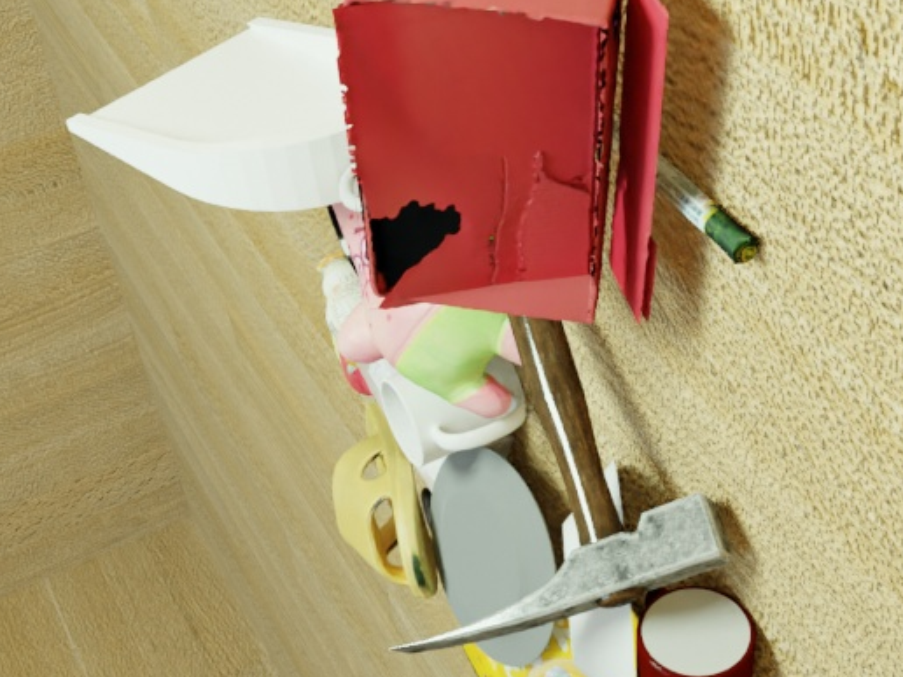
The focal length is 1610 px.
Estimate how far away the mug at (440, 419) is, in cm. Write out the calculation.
Edges: (390, 429), (514, 366)
Actual span across the line of sight ≈ 10.7 cm
Span in the image = √((514 - 390)² + (429 - 366)²) = 139 px
Depth = focal length · actual span / span in the image = 1610 · 10.7 / 139 = 123.9 cm
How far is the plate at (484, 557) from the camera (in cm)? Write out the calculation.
Edges: (477, 448), (518, 666)
Actual span across the line of sight ≈ 17.4 cm
Span in the image = √((518 - 477)² + (666 - 448)²) = 222 px
Depth = focal length · actual span / span in the image = 1610 · 17.4 / 222 = 126.2 cm
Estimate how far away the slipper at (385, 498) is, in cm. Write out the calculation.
Edges: (364, 400), (402, 585)
Actual span across the line of sight ≈ 16.7 cm
Span in the image = √((402 - 364)² + (585 - 400)²) = 189 px
Depth = focal length · actual span / span in the image = 1610 · 16.7 / 189 = 142.3 cm
